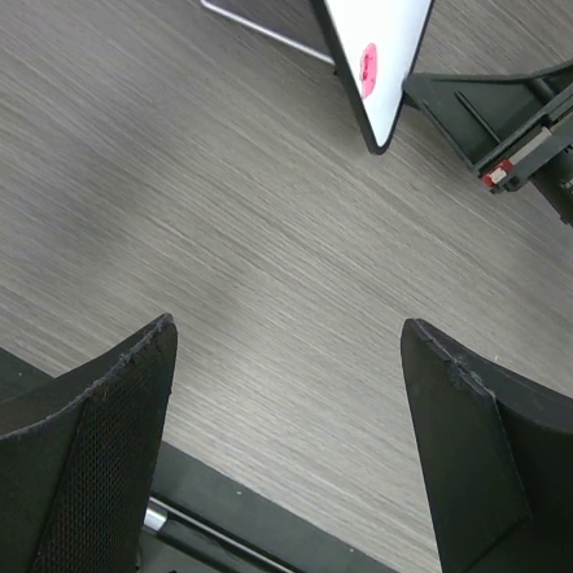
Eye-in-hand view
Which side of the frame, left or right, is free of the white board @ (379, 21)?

left

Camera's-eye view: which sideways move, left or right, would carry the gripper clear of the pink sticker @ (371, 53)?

left

